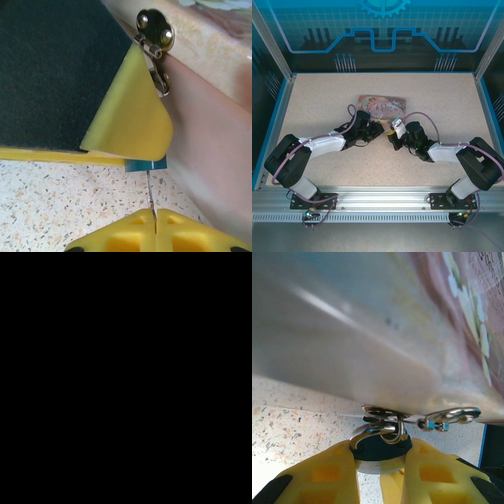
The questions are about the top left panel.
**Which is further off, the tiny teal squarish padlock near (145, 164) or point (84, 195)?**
point (84, 195)

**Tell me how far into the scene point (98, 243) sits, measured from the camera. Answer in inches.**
2.6

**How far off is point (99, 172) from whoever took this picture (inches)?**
7.7

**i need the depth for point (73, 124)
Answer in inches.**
2.5

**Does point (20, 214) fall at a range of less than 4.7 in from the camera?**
no

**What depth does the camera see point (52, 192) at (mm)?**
195

